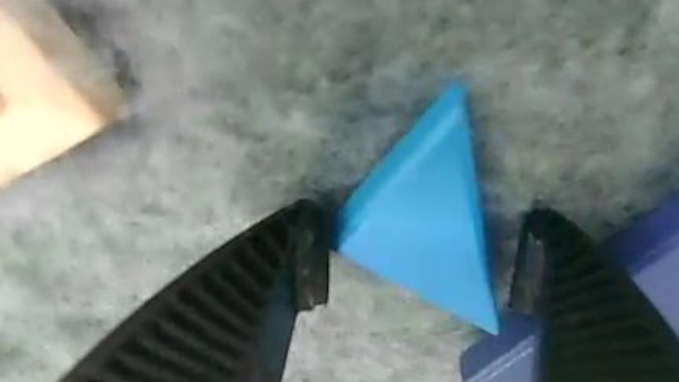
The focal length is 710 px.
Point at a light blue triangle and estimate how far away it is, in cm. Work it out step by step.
Pixel: (412, 220)
Edges: (339, 227), (480, 207)
Apparent size = √((480 − 339)² + (227 − 207)²) = 142 px
Physical size ≈ 2.3 cm
Distance = focal length × physical size / apparent size = 710 × 2.3 / 142 = 11.5 cm
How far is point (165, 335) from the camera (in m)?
0.09
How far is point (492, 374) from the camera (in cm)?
13.0
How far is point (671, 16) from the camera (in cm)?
9.8
